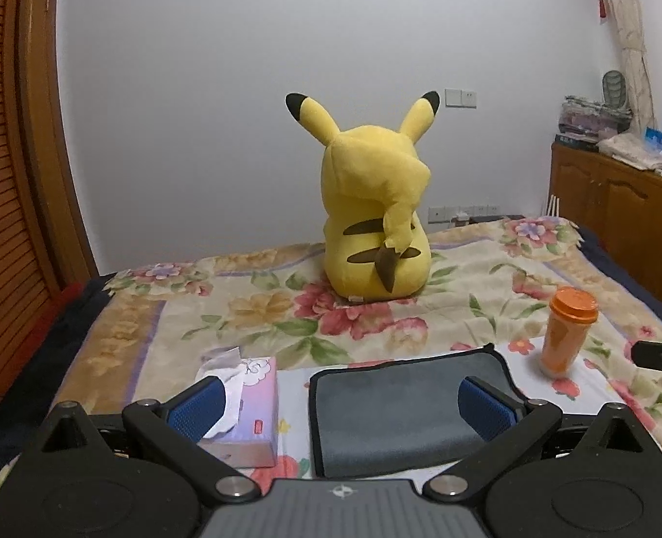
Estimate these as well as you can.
Next, the distance between the wooden cabinet at x=642, y=231 and the pink tissue box at x=243, y=397. Answer in centimetres. Just the number. -> 161.0
The spot at pixel x=559, y=86 is how far from the black hem at x=315, y=423 in centimetres? Just the number. -> 205.3
Looking from the camera, how much further away is the yellow Pikachu plush at x=375, y=222 than the orange lidded cup at x=567, y=331 in centimetres? Just the number. -> 27.4
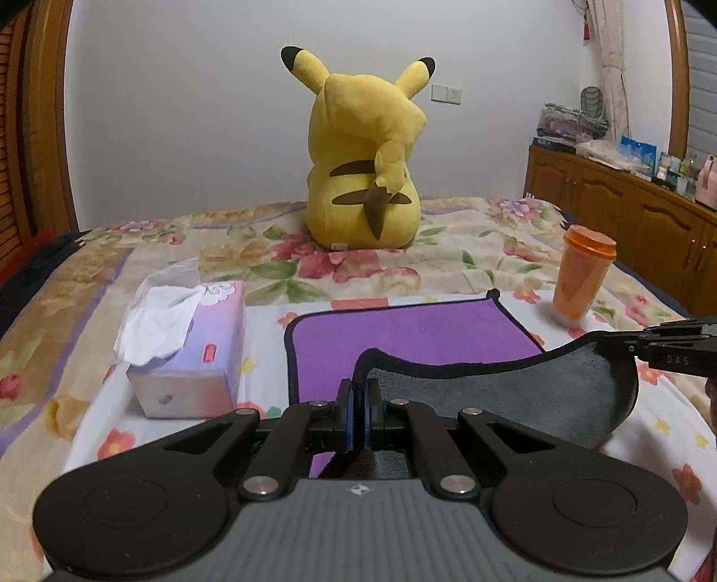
Next, the distance between the purple towel at x=412, y=334 and the spot at pixel x=164, y=464. Answer in centimetres. Just the number. -> 33.3
The floral bed at x=471, y=251 is how far from the spot at pixel x=585, y=361 in centimetres? Just the number. -> 46.0
Looking from the camera, how much further away is the floral bed at x=471, y=251 than the spot at pixel x=585, y=361 in centimetres? Just the number. -> 42.8
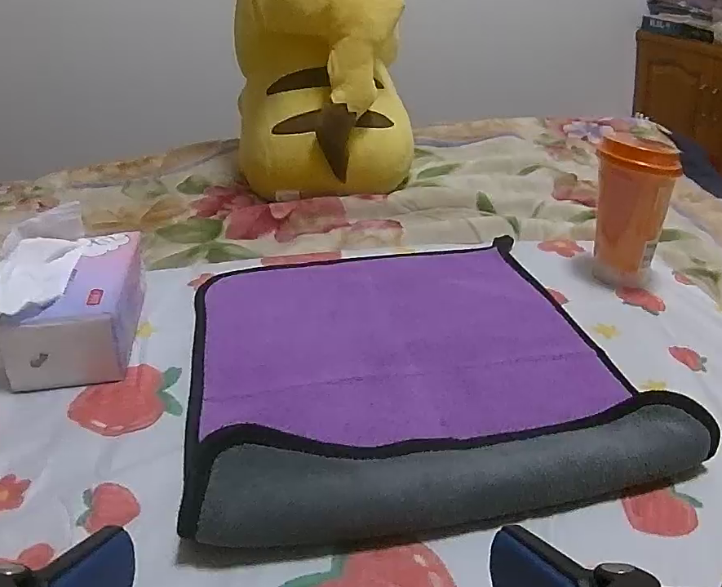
Next, the distance between the orange cup at x=634, y=204 and the yellow plush toy at x=324, y=73. Answer in centimetres. Just the number. -> 41.1
The spot at pixel x=588, y=291 is how far from the tissue box at x=67, y=326 in centimetres? Just the number. -> 42.6
Looking from the camera, how much further away is the spot at pixel x=295, y=34 than the spot at pixel x=300, y=584 in centimetres? Just the number. -> 45.2
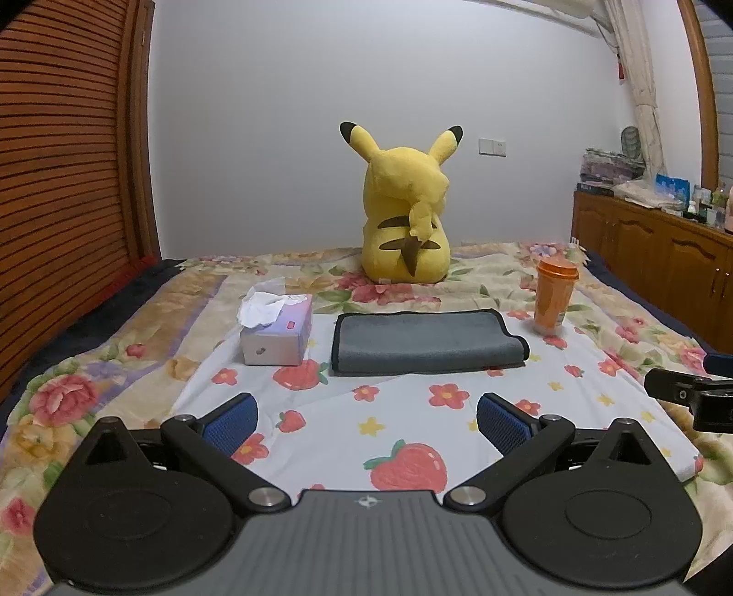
Next, the distance between the lilac tissue box at x=277, y=337 and the wooden cabinet at x=651, y=257. Answer in centimetres. Just the number. -> 163.1
The floral bedspread at x=156, y=330 is how far from the grey towel at x=424, y=342 in centimetres? Just the number. -> 50.8
Looking from the camera, how much further away is the wooden cabinet at x=651, y=257 than the grey towel at x=424, y=342 in centimetres? Just the number. -> 63.8
